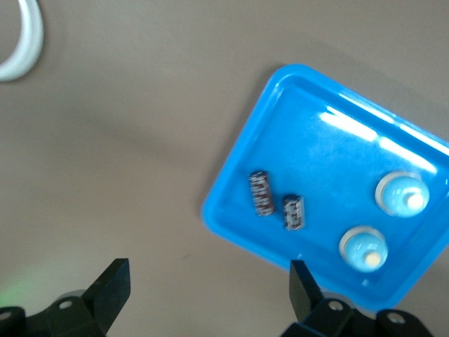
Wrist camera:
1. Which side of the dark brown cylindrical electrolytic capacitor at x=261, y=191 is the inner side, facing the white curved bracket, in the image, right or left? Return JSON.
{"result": "left"}
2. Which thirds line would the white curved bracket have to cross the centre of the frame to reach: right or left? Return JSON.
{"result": "right"}
